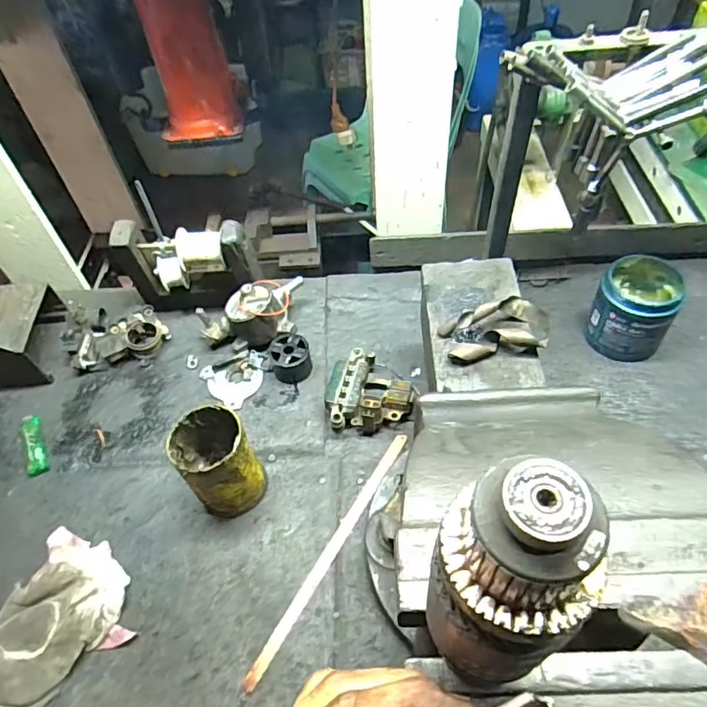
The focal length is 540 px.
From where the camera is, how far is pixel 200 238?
69.2 cm

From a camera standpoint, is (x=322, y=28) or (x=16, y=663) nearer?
(x=16, y=663)

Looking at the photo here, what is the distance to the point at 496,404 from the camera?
441mm

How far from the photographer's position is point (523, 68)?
0.481m

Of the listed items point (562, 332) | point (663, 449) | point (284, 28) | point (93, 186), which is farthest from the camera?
point (284, 28)

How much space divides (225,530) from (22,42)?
934 mm

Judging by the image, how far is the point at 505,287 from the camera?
573mm

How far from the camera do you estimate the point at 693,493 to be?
0.310 meters

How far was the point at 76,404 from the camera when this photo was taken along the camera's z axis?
2.311ft

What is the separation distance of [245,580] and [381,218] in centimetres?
58.2

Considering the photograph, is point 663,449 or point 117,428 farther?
point 117,428

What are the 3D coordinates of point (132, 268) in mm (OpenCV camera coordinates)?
(-290, -112, 705)

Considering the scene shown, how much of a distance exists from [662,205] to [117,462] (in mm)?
1091

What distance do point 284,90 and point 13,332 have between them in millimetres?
2255

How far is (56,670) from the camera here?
1.687 feet

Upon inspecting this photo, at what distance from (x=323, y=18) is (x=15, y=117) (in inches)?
69.00

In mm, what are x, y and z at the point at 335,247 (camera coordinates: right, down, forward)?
(-41, -235, 1191)

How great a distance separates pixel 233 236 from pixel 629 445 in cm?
50.1

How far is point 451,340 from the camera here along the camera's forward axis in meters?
0.532

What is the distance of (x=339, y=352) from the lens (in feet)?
2.412

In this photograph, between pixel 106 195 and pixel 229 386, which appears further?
pixel 106 195

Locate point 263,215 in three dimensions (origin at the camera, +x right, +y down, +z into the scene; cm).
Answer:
(-17.9, -27.4, 106.6)

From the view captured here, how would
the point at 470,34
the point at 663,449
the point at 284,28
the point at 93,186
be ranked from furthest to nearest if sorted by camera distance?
the point at 284,28, the point at 470,34, the point at 93,186, the point at 663,449
